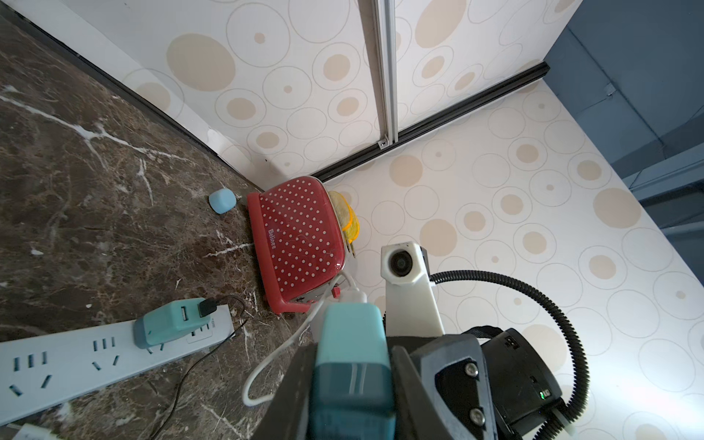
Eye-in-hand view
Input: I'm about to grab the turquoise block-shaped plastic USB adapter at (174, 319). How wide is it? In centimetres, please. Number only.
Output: 3.0
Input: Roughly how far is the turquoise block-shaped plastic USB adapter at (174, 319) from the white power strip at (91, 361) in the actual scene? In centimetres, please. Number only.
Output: 5.5
